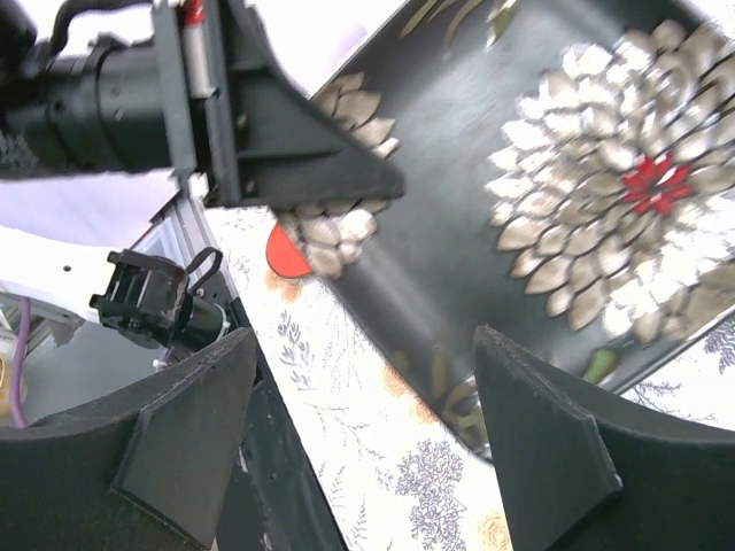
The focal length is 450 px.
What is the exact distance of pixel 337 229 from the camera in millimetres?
223

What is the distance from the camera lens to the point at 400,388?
39.2 centimetres

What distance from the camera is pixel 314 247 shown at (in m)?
0.222

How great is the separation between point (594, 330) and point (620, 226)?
0.048 meters

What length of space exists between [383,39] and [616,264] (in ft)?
0.483

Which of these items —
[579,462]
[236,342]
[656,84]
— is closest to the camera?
[579,462]

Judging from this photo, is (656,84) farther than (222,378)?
Yes

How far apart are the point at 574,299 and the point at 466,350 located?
0.055m

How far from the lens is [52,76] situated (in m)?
0.199

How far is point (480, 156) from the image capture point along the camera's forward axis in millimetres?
211

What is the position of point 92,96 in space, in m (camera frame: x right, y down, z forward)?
(-0.122, -0.081, 0.197)

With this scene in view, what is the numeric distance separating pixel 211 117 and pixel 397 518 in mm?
309

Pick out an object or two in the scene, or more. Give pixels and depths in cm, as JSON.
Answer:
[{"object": "plate", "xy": [551, 207], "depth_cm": 20.5}]

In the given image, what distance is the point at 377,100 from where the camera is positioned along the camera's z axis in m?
0.215

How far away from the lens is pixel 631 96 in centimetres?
19.6

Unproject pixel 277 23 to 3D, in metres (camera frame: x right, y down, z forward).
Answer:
(-0.128, -0.364, 0.633)

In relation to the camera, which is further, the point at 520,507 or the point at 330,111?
the point at 330,111

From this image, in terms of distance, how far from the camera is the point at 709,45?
0.177 m
